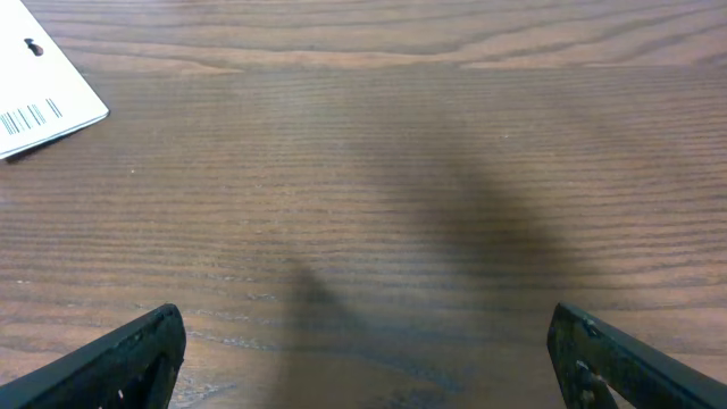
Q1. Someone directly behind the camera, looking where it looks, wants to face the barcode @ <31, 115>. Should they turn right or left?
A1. Left

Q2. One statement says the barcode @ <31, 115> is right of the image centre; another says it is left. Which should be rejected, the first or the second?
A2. The first

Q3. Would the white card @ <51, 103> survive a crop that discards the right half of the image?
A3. Yes

